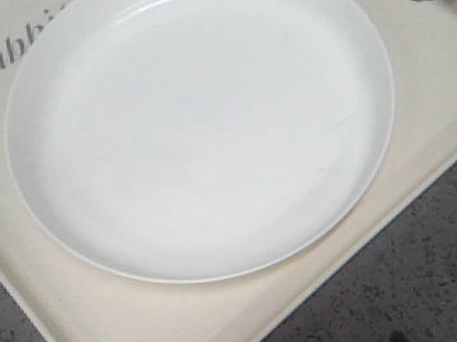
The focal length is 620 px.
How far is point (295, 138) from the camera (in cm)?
30.4
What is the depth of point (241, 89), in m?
0.32
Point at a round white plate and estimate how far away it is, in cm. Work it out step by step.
Pixel: (200, 118)
Edge pixels: (5, 127), (390, 127)
Size in the image = 390 - 5 = 385 px
True size ≈ 18.3 cm
Depth = focal length × true size / size in the image = 620 × 18.3 / 385 = 29.5 cm
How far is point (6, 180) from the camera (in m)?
0.31
